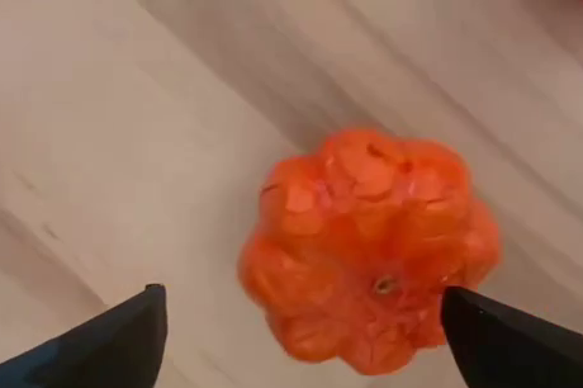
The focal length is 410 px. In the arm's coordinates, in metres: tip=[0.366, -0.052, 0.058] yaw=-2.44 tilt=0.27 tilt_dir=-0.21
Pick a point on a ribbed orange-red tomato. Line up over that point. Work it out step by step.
Ribbed orange-red tomato: at (370, 268)
Spot straight below the gripper: (311, 297)
Error right in the picture: about 0.016 m
Error up in the picture: about 0.008 m
Picture right, in the arm's axes = (cos(yaw), sin(yaw)) = (cos(-2.44), sin(-2.44)) = (-0.764, -0.645)
Picture up, in the arm's axes = (-sin(yaw), cos(yaw)) = (0.645, -0.764)
Move = error right * picture right + error up * picture up = 0.016 * (-0.764, -0.645) + 0.008 * (0.645, -0.764) = (-0.007, -0.016) m
Target = tip + move = (0.366, -0.052) + (-0.007, -0.016) = (0.359, -0.068) m
Distance to move = sqrt((-0.007)^2 + (-0.016)^2) = 0.017 m
Lined up already (within 0.02 m)? 0.017 < 0.02, so yes
